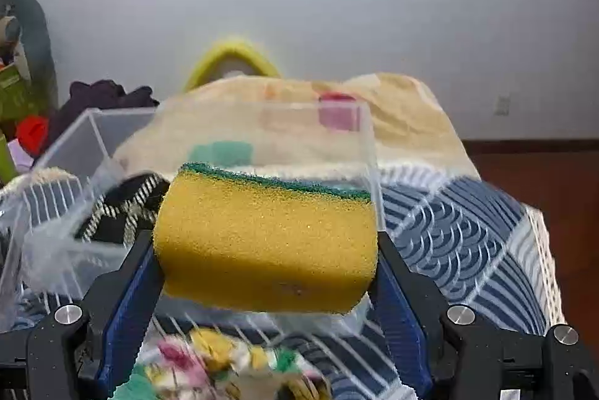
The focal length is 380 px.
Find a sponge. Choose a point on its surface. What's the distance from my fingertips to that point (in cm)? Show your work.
Where the fingertips would meet: at (265, 252), depth ≈ 12.9 cm
Sponge: at (246, 242), depth ≈ 10.1 cm
Forward = object depth − fingertip depth = 10.1 − 12.9 = -2.8 cm
Right of the fingertips ≈ -0.5 cm
Down from the fingertips ≈ -1.1 cm
Distance = √(forward² + right² + down²) = √((-2.8)² + (-0.5)² + (-1.1)²) = 3.0 cm
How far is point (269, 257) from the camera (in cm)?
10.0
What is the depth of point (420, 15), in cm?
143.4
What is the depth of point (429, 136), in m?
0.736
